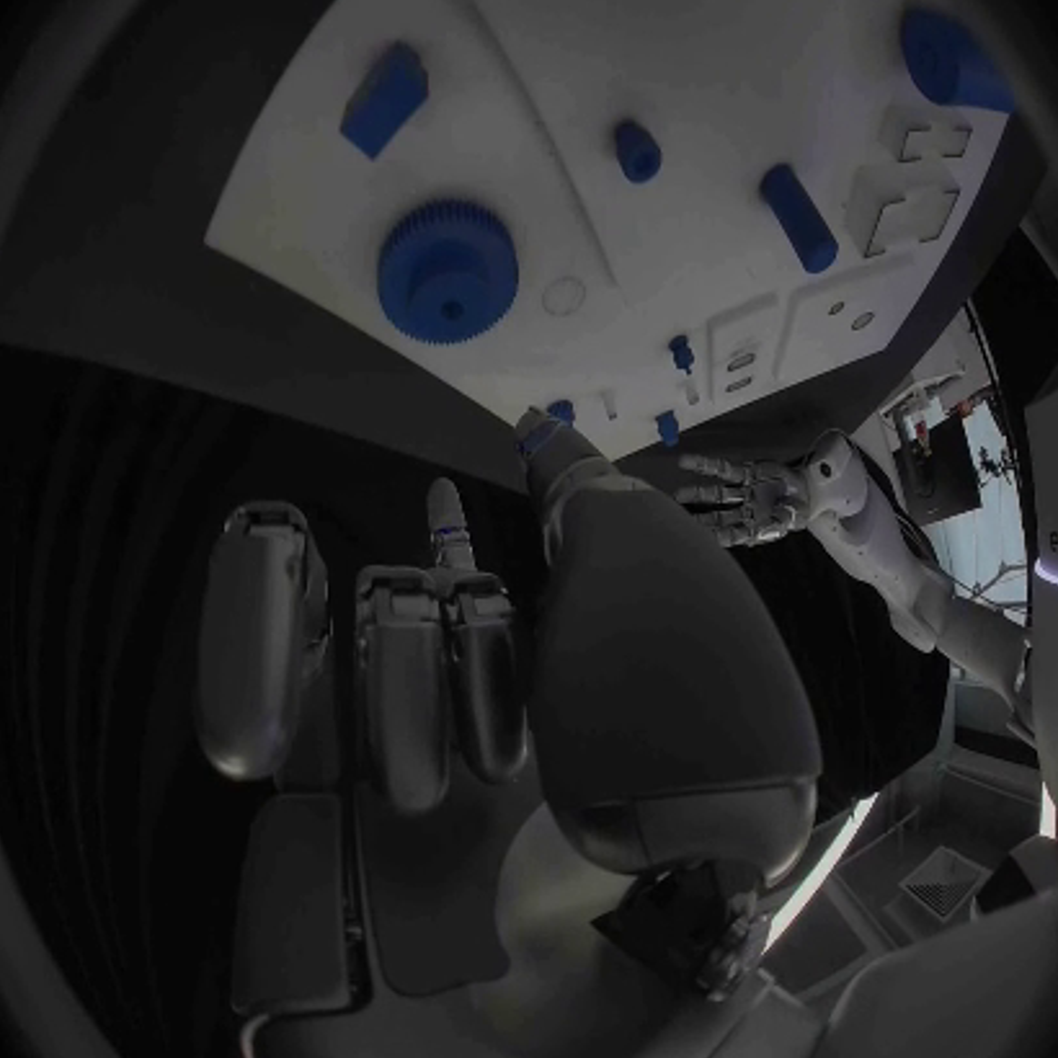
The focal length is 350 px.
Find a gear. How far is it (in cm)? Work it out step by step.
Location: (447, 267)
Edge pixels: (447, 199), (447, 344)
Apparent size = 344 - 199 = 145 px
True size: about 5.2 cm
Distance = focal length * true size / apparent size = 350 * 5.2 / 145 = 12.6 cm
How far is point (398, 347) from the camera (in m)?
0.170
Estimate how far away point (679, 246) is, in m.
0.128
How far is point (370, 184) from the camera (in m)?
0.092
